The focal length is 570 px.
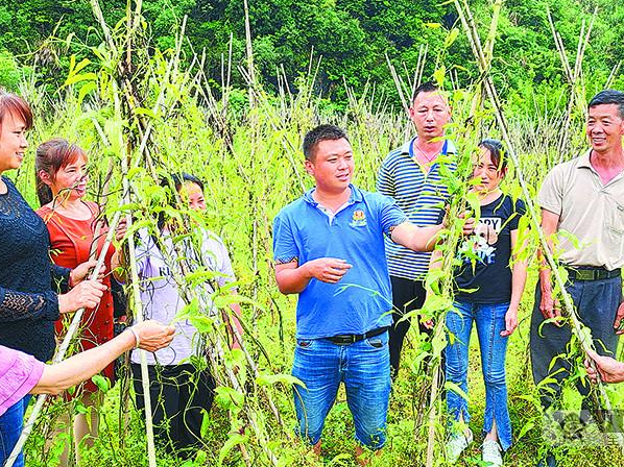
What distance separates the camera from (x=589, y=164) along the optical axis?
2.77 m

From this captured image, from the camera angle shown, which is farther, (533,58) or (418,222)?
(533,58)

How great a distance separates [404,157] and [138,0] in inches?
68.4

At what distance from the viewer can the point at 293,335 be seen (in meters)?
4.89

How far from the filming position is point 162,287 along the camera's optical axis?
247 centimetres

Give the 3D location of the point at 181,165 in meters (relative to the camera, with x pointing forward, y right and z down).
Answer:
(2.71, -0.60, -0.31)

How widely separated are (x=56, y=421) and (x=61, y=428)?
0.19 meters

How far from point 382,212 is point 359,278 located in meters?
0.34

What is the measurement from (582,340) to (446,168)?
84cm

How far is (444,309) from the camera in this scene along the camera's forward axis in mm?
1847

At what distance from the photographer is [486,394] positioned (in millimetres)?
2943

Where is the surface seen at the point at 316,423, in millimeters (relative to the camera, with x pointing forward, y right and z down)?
(2716, 24, 911)

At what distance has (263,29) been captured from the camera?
86.6 feet

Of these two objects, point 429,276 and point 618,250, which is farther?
point 618,250

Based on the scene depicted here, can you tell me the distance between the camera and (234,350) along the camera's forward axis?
5.86ft

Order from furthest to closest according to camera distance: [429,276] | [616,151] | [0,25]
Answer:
[0,25] > [616,151] > [429,276]

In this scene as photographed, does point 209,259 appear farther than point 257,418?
Yes

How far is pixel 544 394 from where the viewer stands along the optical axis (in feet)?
9.67

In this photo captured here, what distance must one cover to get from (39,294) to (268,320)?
9.68 ft

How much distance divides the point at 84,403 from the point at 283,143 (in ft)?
6.54

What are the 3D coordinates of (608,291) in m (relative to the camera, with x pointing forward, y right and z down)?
(2.78, 1.49, 0.29)

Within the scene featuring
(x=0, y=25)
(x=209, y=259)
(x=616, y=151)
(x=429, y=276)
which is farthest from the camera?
(x=0, y=25)

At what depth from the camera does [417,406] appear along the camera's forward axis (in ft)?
7.21
